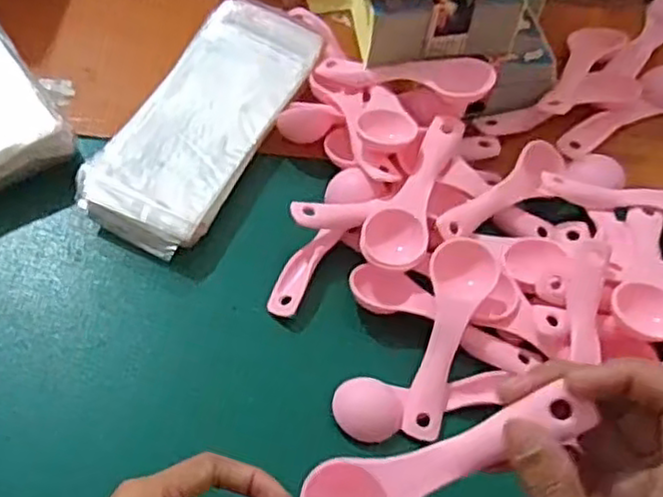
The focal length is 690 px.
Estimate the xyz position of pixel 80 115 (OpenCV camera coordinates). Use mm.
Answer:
(-176, -92, 468)

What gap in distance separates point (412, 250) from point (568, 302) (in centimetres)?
8.6

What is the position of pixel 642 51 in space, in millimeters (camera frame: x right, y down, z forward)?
(208, -134, 567)

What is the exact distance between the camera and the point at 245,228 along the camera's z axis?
0.440 meters

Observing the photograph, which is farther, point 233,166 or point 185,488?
point 233,166

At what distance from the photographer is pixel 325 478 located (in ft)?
0.912

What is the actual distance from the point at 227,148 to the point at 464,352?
18.7cm

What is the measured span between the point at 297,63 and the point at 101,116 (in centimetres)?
13.8

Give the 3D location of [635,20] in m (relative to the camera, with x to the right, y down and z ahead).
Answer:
(0.213, -0.164, 0.595)

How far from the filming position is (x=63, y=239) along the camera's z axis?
41.2 cm

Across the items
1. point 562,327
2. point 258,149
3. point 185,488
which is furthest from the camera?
point 258,149

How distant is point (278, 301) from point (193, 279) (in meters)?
0.054

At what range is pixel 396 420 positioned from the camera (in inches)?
14.86

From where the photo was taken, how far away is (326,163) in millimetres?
478

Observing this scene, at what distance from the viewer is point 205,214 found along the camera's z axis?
16.43 inches

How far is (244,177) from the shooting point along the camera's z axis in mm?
459

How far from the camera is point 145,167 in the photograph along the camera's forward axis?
429 mm

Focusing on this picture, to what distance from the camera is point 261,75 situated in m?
0.472

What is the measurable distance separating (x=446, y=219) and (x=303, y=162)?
0.340ft

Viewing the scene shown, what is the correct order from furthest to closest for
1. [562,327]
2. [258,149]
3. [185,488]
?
[258,149] → [562,327] → [185,488]

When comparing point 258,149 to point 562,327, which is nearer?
point 562,327

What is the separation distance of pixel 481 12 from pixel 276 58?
4.98 inches
